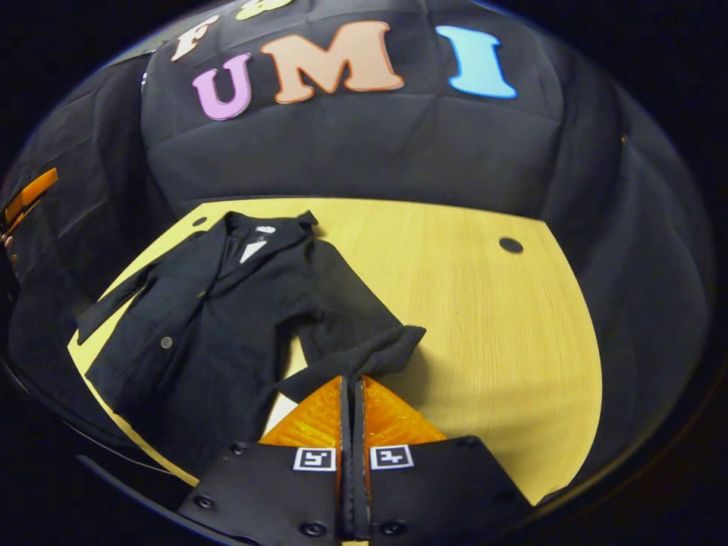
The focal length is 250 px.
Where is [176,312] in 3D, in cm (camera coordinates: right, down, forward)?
(-34.0, 7.3, 35.5)

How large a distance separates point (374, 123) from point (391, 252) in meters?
0.39

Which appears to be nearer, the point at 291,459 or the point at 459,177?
the point at 291,459

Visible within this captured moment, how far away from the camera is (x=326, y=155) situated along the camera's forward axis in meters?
0.63

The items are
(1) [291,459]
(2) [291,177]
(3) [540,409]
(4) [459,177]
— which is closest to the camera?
(1) [291,459]

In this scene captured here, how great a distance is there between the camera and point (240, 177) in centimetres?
74.7

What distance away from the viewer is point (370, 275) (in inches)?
16.16

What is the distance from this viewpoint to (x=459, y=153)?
0.53 meters

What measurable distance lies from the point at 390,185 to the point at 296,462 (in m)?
0.70

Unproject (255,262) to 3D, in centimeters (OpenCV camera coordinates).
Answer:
(-19.9, -2.7, 43.5)

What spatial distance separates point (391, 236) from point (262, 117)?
1.869ft

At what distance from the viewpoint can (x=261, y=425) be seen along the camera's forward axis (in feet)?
0.71

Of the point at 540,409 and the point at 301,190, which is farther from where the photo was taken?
the point at 301,190

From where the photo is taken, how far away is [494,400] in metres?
0.23

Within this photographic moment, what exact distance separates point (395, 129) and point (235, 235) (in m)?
0.49

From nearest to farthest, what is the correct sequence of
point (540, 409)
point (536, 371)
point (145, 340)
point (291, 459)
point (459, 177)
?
point (291, 459) → point (540, 409) → point (536, 371) → point (145, 340) → point (459, 177)

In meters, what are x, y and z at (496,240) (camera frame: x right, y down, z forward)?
(0.279, -0.085, 0.474)

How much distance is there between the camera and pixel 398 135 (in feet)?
1.77

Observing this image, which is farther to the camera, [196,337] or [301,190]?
[301,190]

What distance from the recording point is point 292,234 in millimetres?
468

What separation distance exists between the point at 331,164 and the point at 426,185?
272 mm

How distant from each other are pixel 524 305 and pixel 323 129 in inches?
25.73

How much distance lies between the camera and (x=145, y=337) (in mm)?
304
